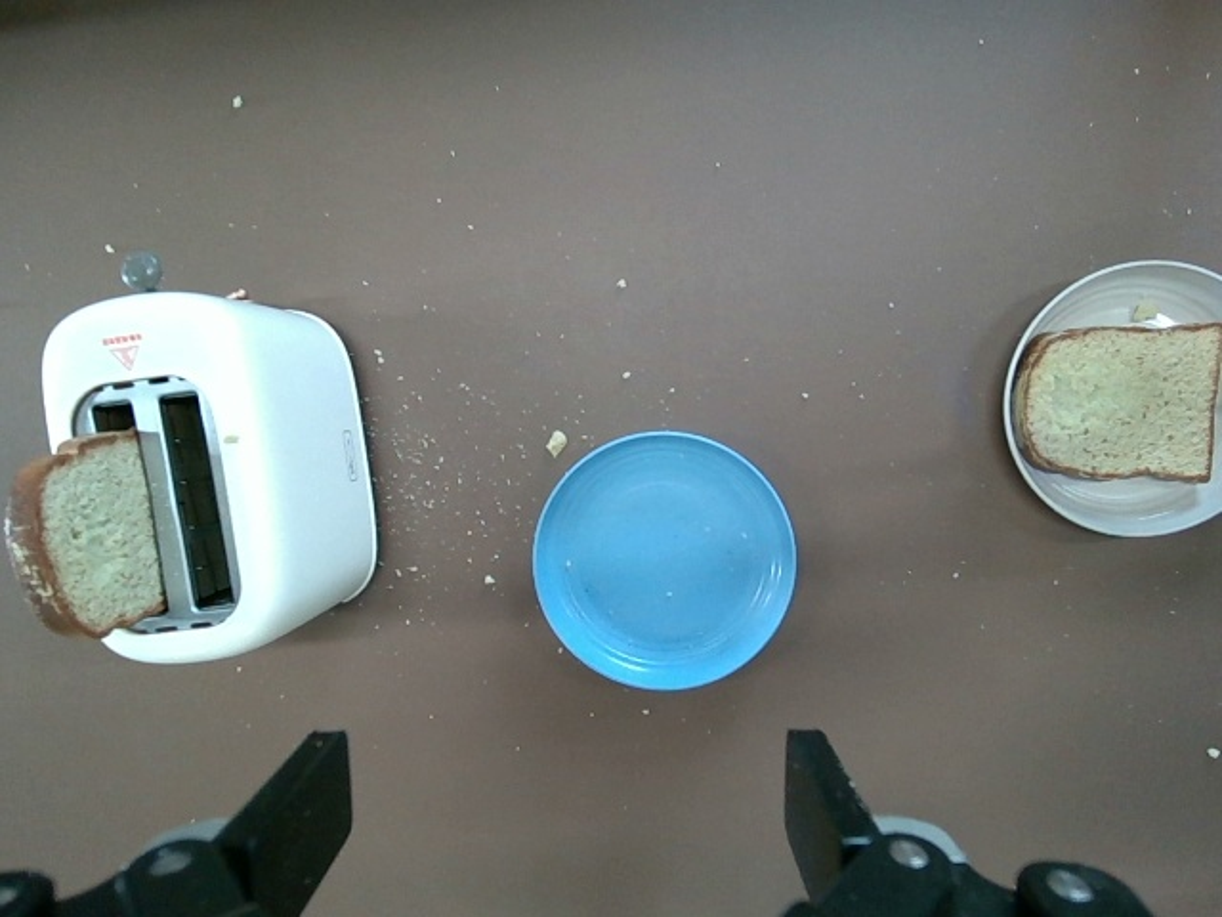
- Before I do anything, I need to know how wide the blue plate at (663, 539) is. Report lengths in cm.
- I'd put it at 19.6 centimetres.
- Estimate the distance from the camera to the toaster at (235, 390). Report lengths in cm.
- Its depth is about 42.3 centimetres.
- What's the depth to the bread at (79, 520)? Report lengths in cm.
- Looks like 38.5 centimetres.
